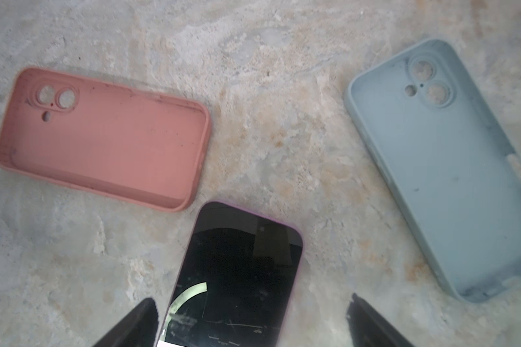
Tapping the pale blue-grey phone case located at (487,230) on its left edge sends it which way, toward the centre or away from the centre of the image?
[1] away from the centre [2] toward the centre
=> 1
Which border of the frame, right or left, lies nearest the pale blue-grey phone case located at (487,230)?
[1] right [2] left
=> 1
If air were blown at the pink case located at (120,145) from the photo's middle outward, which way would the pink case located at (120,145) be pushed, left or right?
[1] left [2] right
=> 1
